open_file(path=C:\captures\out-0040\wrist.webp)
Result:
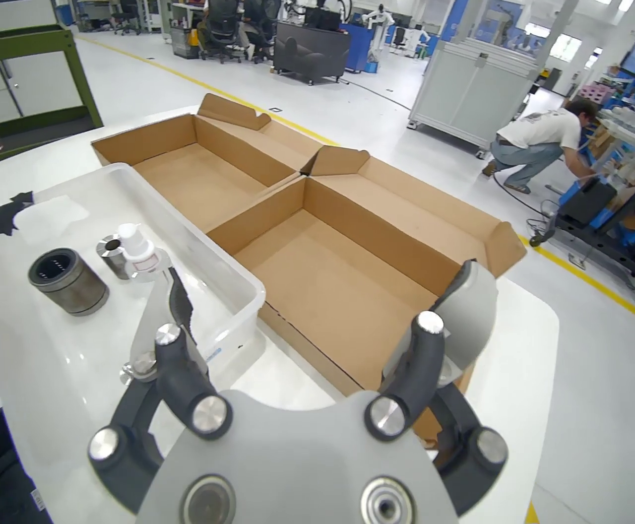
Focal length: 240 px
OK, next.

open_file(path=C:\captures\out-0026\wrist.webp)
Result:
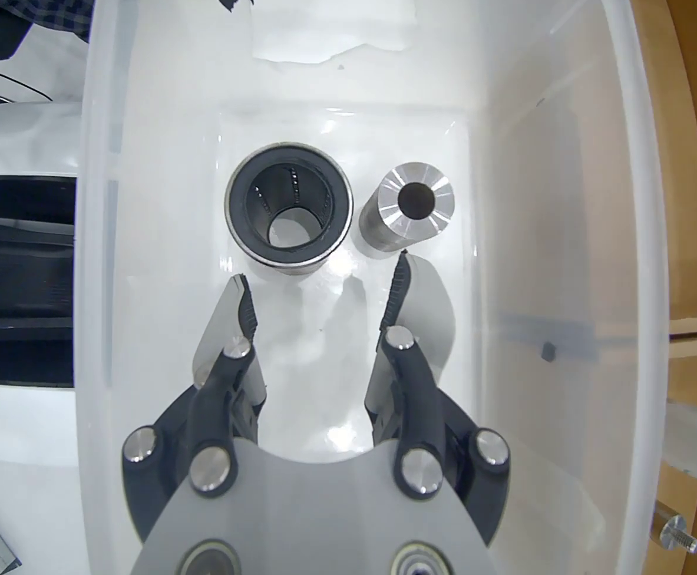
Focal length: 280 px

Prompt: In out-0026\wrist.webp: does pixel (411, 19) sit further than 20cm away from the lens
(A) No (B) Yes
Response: A

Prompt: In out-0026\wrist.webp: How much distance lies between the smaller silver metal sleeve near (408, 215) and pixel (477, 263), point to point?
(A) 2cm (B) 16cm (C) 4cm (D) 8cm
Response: D

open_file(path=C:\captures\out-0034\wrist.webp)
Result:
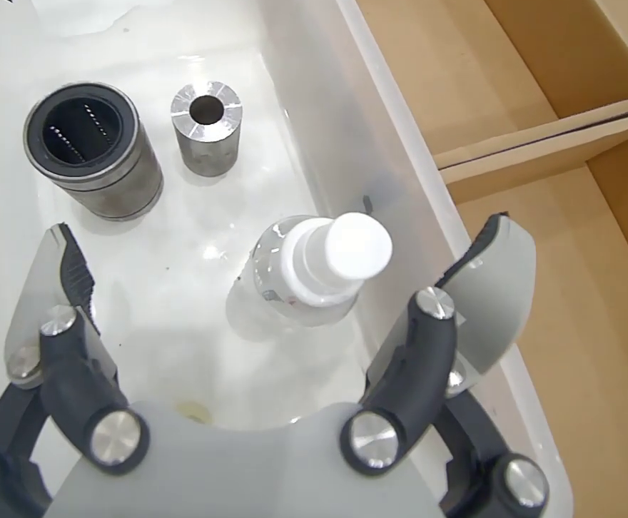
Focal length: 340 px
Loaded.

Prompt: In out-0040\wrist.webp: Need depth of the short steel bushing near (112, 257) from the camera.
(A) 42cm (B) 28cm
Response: B

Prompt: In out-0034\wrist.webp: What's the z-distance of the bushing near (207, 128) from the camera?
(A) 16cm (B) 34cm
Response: A

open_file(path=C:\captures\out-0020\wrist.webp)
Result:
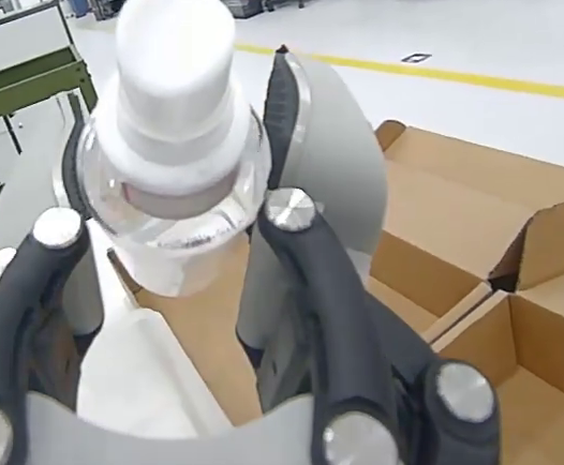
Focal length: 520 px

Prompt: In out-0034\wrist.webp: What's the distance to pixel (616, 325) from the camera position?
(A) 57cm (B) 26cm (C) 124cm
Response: B

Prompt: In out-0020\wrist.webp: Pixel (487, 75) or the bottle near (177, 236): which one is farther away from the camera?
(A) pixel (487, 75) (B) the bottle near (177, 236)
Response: A

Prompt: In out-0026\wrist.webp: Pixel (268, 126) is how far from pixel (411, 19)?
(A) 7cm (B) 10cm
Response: B

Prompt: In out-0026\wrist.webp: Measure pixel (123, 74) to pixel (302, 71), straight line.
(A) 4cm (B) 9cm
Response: B

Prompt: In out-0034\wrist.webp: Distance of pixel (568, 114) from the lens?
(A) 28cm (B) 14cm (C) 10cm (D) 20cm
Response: A

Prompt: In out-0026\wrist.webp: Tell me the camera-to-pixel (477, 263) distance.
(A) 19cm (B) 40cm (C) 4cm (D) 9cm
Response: A

